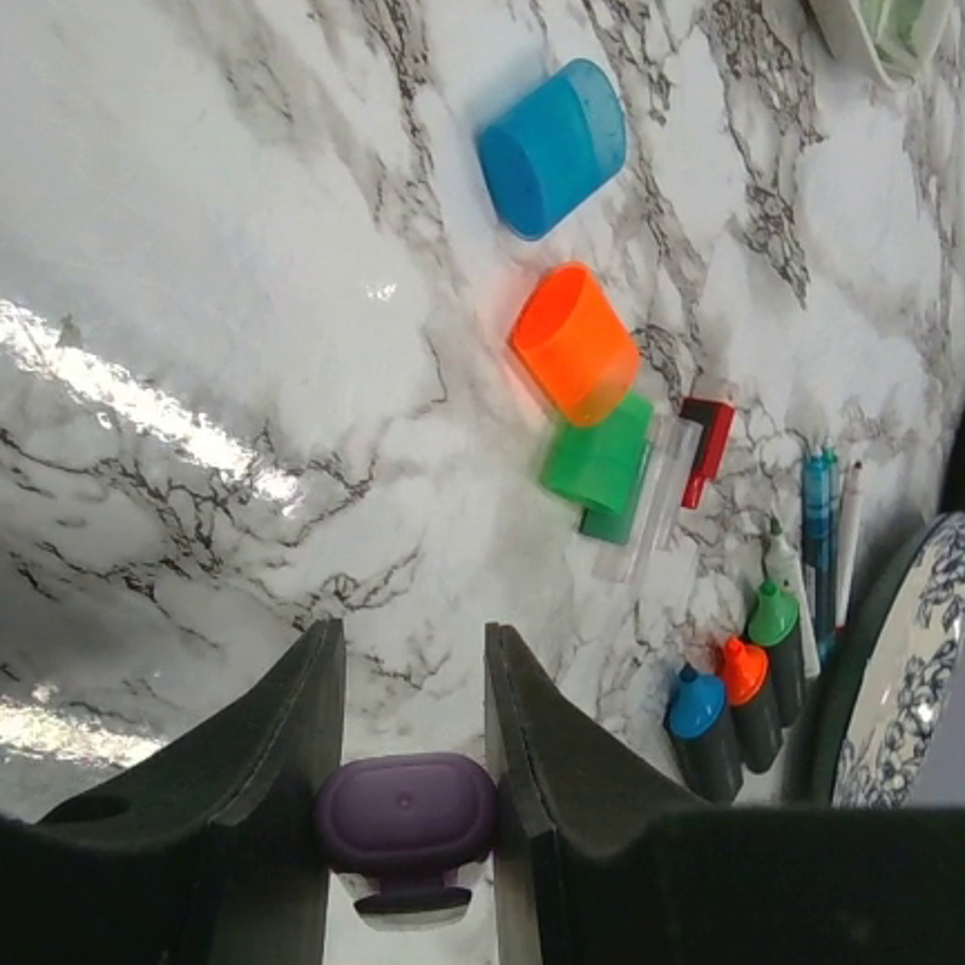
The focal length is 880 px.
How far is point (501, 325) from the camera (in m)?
0.200
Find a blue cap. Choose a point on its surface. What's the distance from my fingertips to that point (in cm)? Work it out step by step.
Where the fingertips would meet: pixel (417, 646), depth: about 14.9 cm
Blue cap: pixel (700, 698), depth: about 30.5 cm
Forward = object depth - fingertip depth = 30.5 - 14.9 = 15.6 cm
Right of the fingertips: about 9.2 cm
Down from the fingertips: about 3.8 cm
Distance = sqrt(forward^2 + right^2 + down^2) = sqrt(15.6^2 + 9.2^2 + 3.8^2) = 18.5 cm
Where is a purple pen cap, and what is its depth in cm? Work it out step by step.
Pixel: (400, 820)
Edge pixels: (405, 756), (405, 916)
Span in the image = 916 - 756 = 160 px
Actual span: about 1.9 cm
Depth = focal length * actual span / span in the image = 880 * 1.9 / 160 = 10.4 cm
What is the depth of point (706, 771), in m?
0.330
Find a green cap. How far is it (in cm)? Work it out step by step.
Pixel: (774, 619)
Edge pixels: (766, 647), (781, 591)
Span in the image = sqrt((781 - 766)^2 + (647 - 591)^2) = 58 px
Actual span: about 2.3 cm
Depth = focal length * actual span / span in the image = 880 * 2.3 / 58 = 34.9 cm
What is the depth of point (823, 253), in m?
0.322
